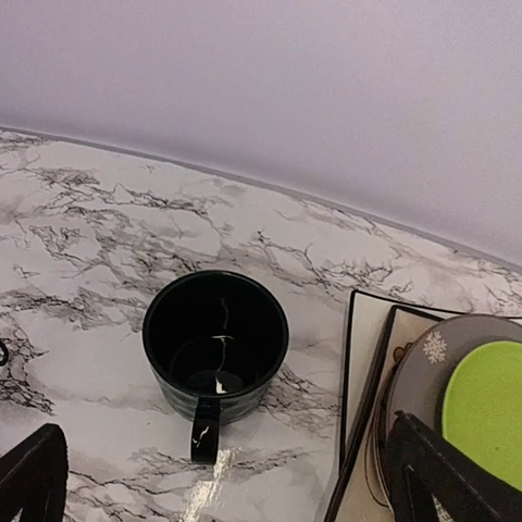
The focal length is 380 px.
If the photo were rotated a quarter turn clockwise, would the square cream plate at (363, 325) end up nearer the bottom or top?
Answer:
bottom
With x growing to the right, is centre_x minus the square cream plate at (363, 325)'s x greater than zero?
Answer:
no
